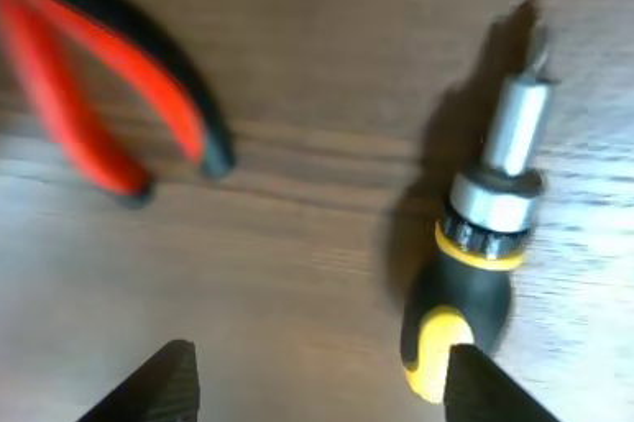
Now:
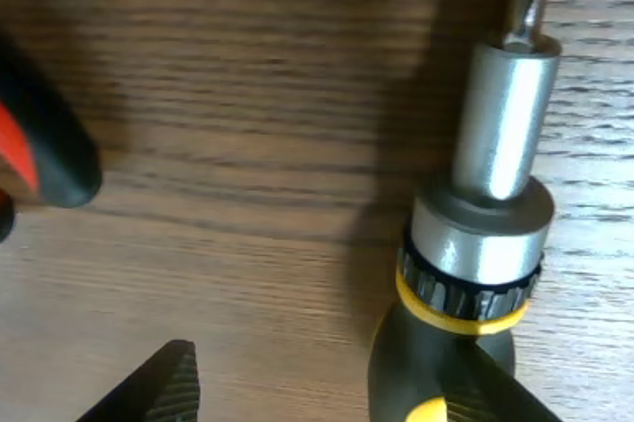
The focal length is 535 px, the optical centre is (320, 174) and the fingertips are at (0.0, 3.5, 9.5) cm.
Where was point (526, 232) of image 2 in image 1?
[526, 196]
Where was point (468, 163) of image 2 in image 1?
[493, 151]
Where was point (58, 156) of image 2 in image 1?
[215, 141]
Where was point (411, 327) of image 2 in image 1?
[447, 263]
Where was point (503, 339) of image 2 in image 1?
[505, 278]
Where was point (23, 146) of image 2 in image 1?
[198, 133]
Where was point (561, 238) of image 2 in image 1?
[562, 217]
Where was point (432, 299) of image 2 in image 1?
[460, 240]
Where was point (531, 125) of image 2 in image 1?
[536, 129]
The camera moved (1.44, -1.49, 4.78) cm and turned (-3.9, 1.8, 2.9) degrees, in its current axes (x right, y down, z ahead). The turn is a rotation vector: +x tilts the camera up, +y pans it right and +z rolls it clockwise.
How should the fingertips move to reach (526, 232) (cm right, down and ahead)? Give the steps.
In image 1: (526, 196)
Lens distortion: small
Corrected for the turn = (526, 196) rotated by (3.9, -1.8, -2.9) degrees = (507, 150)
Shift in y = 150 − 232 = -82 px
Pixels from centre = 150 − 174 = -24 px
Depth = (focal length × move down − pixels from centre × move ahead) ÷ shift = (535 × (-1.49) − (-24) × 4.78) ÷ (-82) = (-797.15 − (-114.72)) ÷ (-82) = -682.43 ÷ (-82) = 8.3 cm
Right of the camera = (x − centre x) × depth ÷ focal length = (526 − 320) × 8.3 ÷ 535 = 3.2 cm
Down from the camera = (y − centre y) × depth ÷ focal length = (232 − 174) × 8.3 ÷ 535 = 0.9 cm
Offset = (right, down, depth) − fingertips = (3.2, 0.9, 8.3) − (0.0, 3.5, 9.5) = (3.2, -2.6, -1.2) cm
Between the fingers? no
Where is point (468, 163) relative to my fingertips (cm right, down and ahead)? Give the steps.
In image 1: (493, 151)
Lens distortion: small
Corrected for the turn = (493, 151) rotated by (3.9, -1.8, -2.9) degrees = (473, 106)
Shift in y = 106 − 163 = -57 px
Pixels from centre = 106 − 174 = -68 px
Depth = (focal length × move down − pixels from centre × move ahead) ÷ shift = (535 × (-1.49) − (-68) × 4.78) ÷ (-57) = (-797.15 − (-325.04)) ÷ (-57) = -472.11 ÷ (-57) = 8.3 cm
Right of the camera = (x − centre x) × depth ÷ focal length = (468 − 320) × 8.3 ÷ 535 = 2.3 cm
Down from the camera = (y − centre y) × depth ÷ focal length = (163 − 174) × 8.3 ÷ 535 = -0.2 cm
Offset = (right, down, depth) − fingertips = (2.3, -0.2, 8.3) − (0.0, 3.5, 9.5) = (2.3, -3.7, -1.2) cm
Between the fingers? no
